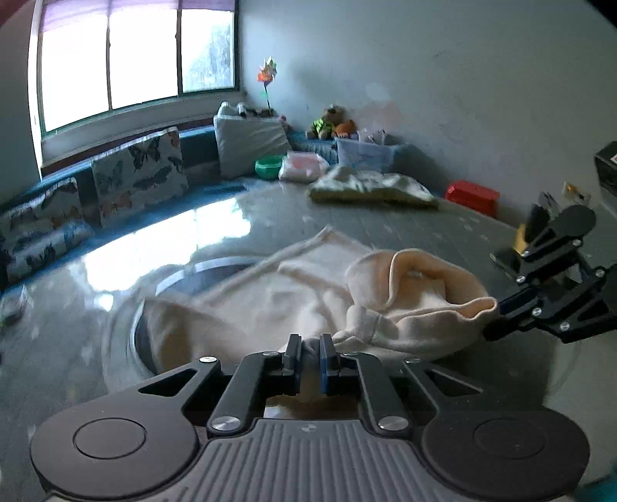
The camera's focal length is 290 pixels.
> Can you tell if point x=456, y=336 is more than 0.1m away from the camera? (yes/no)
Yes
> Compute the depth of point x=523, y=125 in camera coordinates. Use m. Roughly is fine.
1.12m
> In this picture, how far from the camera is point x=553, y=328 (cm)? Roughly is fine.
14cm
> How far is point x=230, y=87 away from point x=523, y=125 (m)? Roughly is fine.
2.70m
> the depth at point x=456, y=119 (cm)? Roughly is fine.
141cm
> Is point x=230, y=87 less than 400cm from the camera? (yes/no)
Yes
